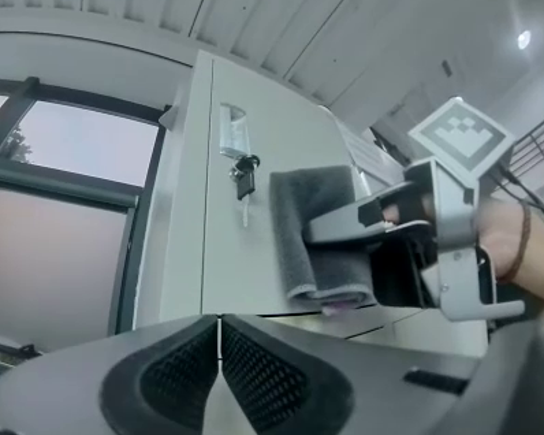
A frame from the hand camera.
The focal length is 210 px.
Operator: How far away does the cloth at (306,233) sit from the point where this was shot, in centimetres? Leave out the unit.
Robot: 19.8
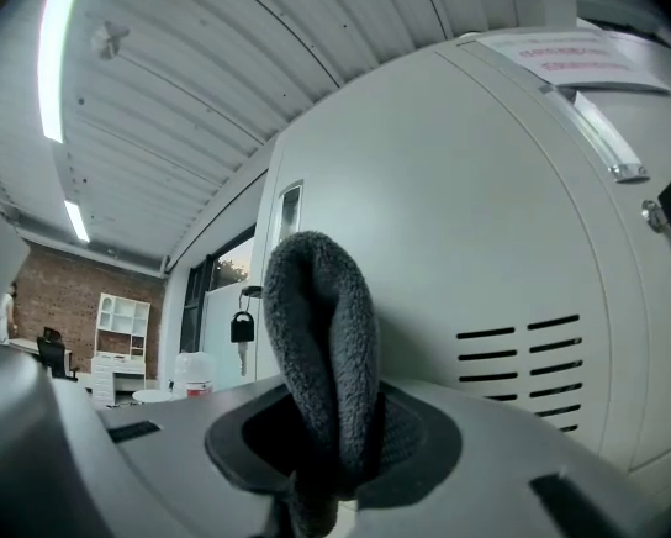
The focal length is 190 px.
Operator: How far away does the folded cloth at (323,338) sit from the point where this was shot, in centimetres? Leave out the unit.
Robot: 7.2
